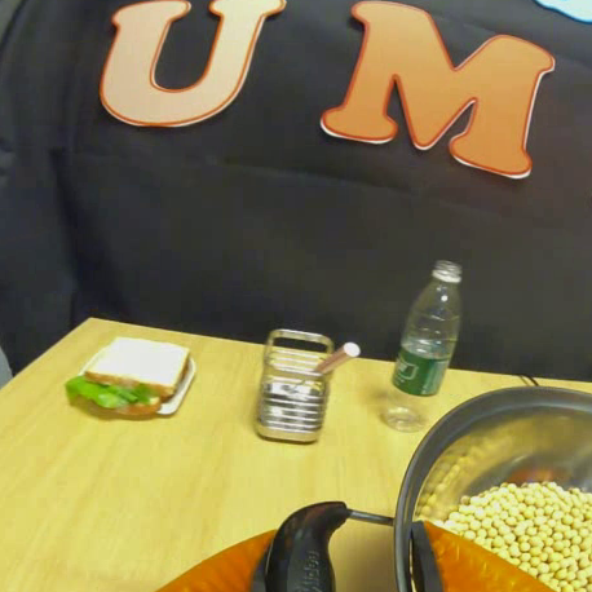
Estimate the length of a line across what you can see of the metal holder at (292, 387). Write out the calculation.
True span ≈ 7.2 cm
Opposite edges: (261, 382), (327, 390)
Span in pixels = √((327 - 261)² + (390 - 382)²) = 66 px
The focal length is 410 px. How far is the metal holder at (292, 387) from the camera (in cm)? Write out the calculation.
Depth = focal length · true span / span in pixels = 410 · 7.2 / 66 = 44.7 cm
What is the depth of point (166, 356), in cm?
48.0
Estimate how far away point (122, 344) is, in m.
0.474
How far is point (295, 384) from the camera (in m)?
0.437
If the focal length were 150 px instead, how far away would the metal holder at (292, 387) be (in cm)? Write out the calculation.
Depth = focal length · true span / span in pixels = 150 · 7.2 / 66 = 16.4 cm
